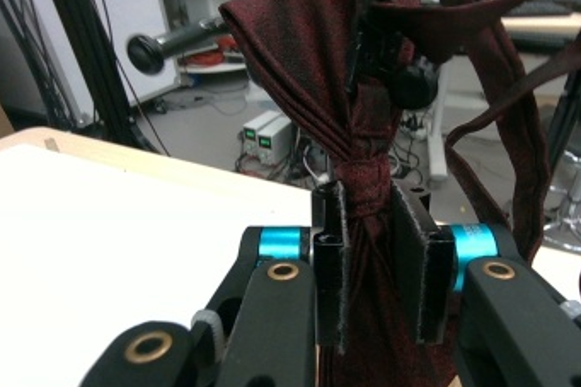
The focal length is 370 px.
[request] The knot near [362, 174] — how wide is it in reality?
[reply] 0.012 metres.
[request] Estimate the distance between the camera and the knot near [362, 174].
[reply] 0.099 metres.
